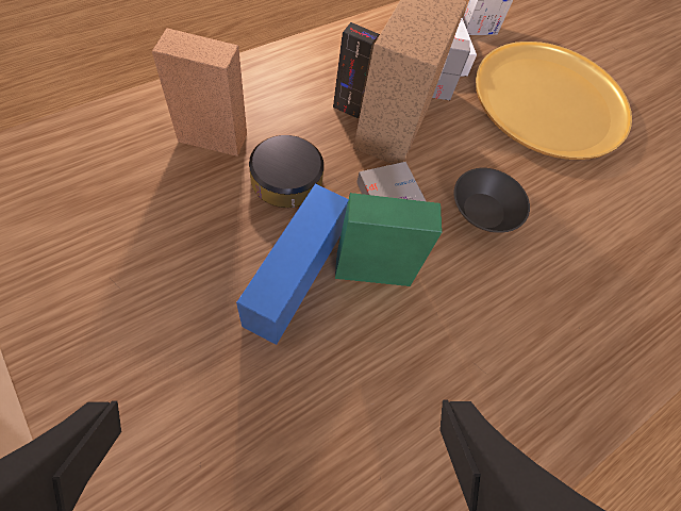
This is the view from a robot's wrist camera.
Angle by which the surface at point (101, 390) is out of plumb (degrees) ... 90
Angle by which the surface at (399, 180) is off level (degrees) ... 0
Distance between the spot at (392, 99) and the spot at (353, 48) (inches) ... 3.3
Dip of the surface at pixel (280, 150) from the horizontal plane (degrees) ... 0
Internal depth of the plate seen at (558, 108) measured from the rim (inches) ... 0.5
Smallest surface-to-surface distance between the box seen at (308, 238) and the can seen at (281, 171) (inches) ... 0.7
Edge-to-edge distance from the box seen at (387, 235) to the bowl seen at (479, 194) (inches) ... 2.9
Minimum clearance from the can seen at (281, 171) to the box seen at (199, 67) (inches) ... 1.0
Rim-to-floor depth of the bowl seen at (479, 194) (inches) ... 1.0
